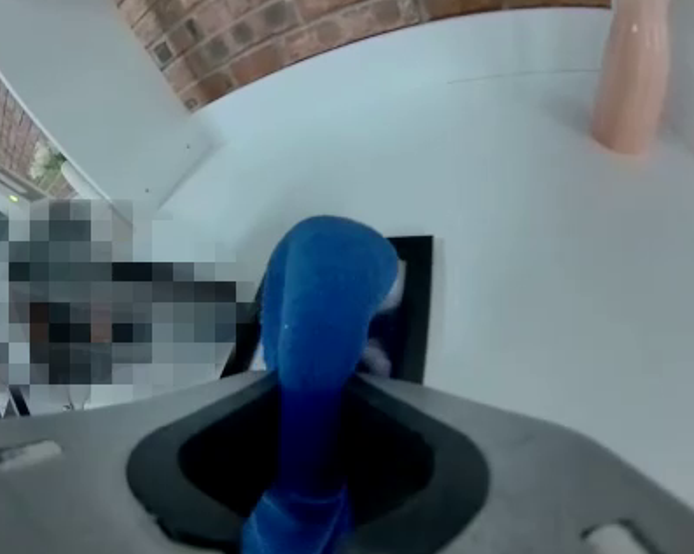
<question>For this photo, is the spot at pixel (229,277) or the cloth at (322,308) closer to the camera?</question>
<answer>cloth at (322,308)</answer>
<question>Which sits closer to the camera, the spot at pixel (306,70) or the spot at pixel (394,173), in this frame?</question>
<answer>spot at pixel (394,173)</answer>
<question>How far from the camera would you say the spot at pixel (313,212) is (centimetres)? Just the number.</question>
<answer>22.8</answer>
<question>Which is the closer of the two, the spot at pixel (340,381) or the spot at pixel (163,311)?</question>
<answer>spot at pixel (340,381)</answer>
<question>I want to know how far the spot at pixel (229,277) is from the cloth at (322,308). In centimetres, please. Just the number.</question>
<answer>14.5</answer>
